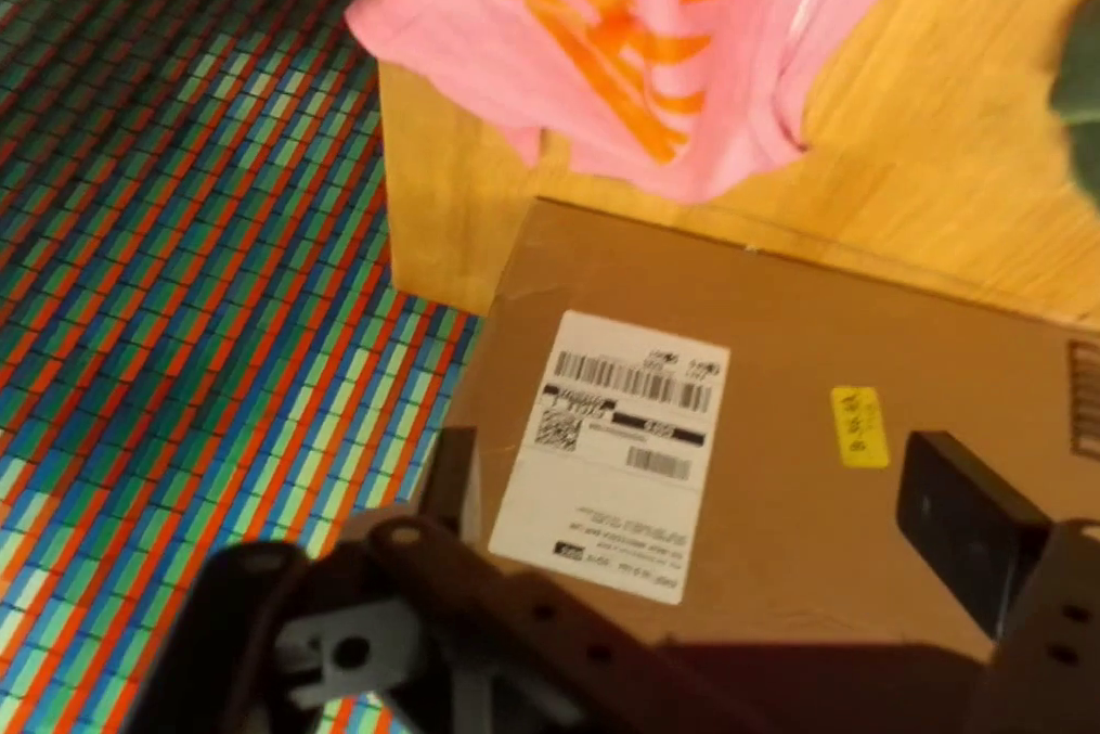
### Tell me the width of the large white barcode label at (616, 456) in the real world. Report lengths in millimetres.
I'd estimate 99 mm.

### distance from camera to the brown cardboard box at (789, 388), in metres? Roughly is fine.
Depth: 0.45 m.

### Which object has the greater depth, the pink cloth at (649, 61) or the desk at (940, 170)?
The desk, by depth.

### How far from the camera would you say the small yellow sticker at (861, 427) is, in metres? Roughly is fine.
Estimated at 0.44 m.

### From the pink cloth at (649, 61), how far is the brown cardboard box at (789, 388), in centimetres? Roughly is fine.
Somewhere around 21 cm.

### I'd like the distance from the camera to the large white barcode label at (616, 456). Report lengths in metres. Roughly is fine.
Somewhere near 0.43 m.

